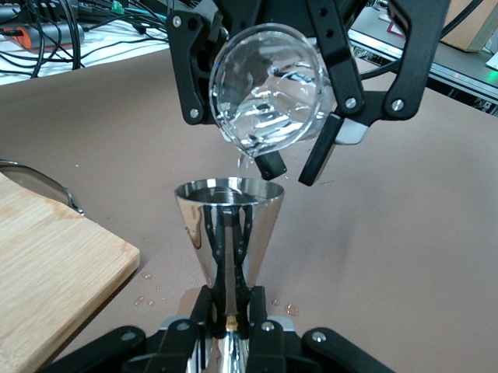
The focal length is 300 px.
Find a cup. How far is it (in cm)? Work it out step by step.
Location: (268, 97)
Endpoints: (246, 28), (289, 145)
Apparent size = √((289 - 246)² + (145 - 28)²) = 125 px
True size ≈ 6.3 cm
Depth = focal length × true size / apparent size = 300 × 6.3 / 125 = 15.1 cm
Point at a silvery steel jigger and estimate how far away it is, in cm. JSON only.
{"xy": [230, 225], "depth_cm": 11.1}
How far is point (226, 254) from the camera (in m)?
0.116
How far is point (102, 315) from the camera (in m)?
0.200
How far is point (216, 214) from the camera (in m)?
0.109
